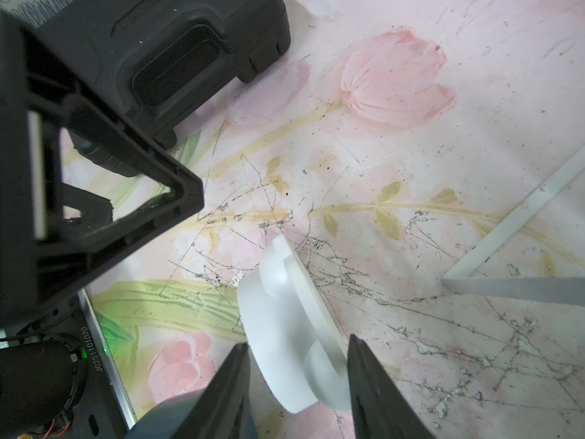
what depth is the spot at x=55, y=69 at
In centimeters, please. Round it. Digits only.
6

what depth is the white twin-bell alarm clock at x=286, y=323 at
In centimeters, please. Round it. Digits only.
12

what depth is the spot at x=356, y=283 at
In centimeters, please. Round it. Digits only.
21

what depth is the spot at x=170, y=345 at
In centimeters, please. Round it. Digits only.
22

